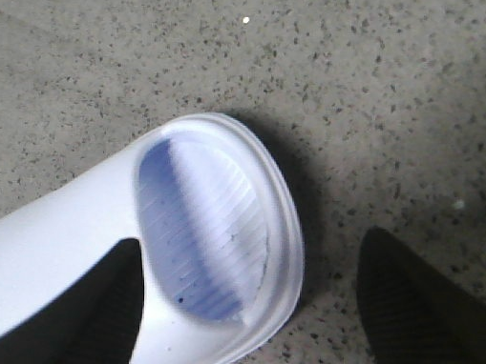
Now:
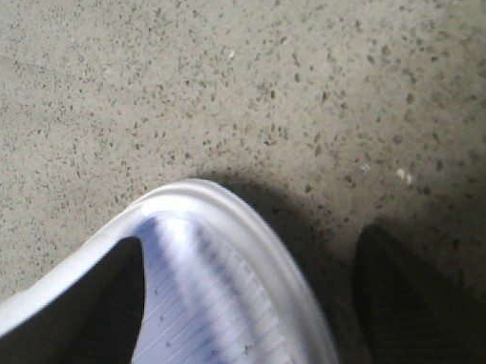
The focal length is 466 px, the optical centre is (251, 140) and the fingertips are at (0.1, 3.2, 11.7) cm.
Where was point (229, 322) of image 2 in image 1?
[222, 219]
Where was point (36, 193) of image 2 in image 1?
[60, 130]
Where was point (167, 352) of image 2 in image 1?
[164, 228]
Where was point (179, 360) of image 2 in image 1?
[172, 236]
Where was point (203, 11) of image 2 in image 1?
out of view
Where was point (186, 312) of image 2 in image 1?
[184, 207]
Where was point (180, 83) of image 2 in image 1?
[200, 42]
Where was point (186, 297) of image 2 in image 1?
[187, 196]
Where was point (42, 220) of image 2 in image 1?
[63, 153]
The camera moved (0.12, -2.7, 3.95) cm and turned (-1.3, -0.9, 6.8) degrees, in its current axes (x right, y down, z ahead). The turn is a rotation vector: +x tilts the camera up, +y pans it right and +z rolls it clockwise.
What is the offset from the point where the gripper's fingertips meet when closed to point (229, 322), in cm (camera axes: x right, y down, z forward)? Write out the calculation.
Match in image 1: (222, 219)
Lens distortion: small
Corrected for the turn = (222, 219) rotated by (1.3, 0.9, -6.8) degrees = (238, 211)
Shift in y = 211 - 322 = -111 px
Pixels from centre = 211 - 140 = 71 px
Depth = (focal length · move down - pixels from centre · move ahead) / shift = (466 · (-2.7) - 71 · 3.95) / (-111) = (-1258.2 - 280.45) / (-111) = -1538.65 / (-111) = 13.9 cm
Right of the camera = (x - centre x) · depth / focal length = (229 - 251) · 13.9 / 466 = -0.7 cm
Down from the camera = (y - centre y) · depth / focal length = (322 - 140) · 13.9 / 466 = 5.4 cm
Offset = (right, down, depth) - fingertips = (-0.7, 5.4, 13.9) - (0.1, 3.2, 11.7) = (-0.8, 2.2, 2.2) cm
Between the fingers? no
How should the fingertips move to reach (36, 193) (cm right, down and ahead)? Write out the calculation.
Match in image 1: (60, 130)
Lens distortion: small
Corrected for the turn = (60, 130) rotated by (1.3, 0.9, -6.8) degrees = (68, 142)
Shift in y = 142 - 193 = -51 px
Pixels from centre = 142 - 140 = 2 px
Depth = (focal length · move down - pixels from centre · move ahead) / shift = (466 · (-2.7) - 2 · 3.95) / (-51) = (-1258.2 - 7.9) / (-51) = -1266.1 / (-51) = 24.8 cm
Right of the camera = (x - centre x) · depth / focal length = (36 - 251) · 24.8 / 466 = -11.4 cm
Down from the camera = (y - centre y) · depth / focal length = (193 - 140) · 24.8 / 466 = 2.8 cm
Offset = (right, down, depth) - fingertips = (-11.4, 2.8, 24.8) - (0.1, 3.2, 11.7) = (-11.5, -0.4, 13.1) cm
Between the fingers? no
